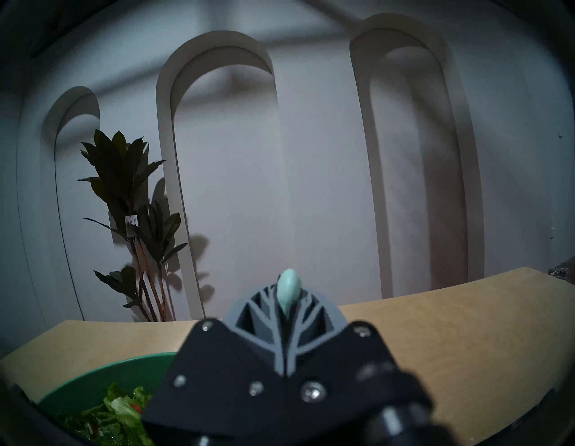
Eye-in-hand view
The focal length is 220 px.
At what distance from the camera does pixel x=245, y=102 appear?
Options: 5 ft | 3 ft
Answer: 5 ft
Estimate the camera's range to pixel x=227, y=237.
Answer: 5 ft.
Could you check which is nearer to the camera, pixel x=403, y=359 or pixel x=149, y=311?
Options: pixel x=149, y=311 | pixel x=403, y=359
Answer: pixel x=403, y=359
